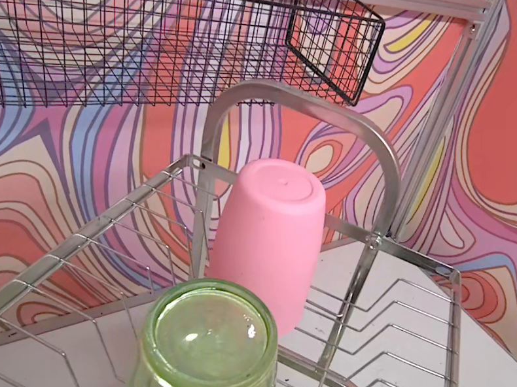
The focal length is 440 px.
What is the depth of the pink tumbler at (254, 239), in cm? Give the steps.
Actual size ≈ 6.8 cm
Edges: (218, 229), (317, 258)
Size in pixels = sqrt((317 - 218)^2 + (258 - 229)^2) = 103 px
Depth = focal length * actual size / size in pixels = 440 * 6.8 / 103 = 29.0 cm
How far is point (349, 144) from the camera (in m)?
0.81
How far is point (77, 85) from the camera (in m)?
0.49
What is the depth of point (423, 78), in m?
0.81
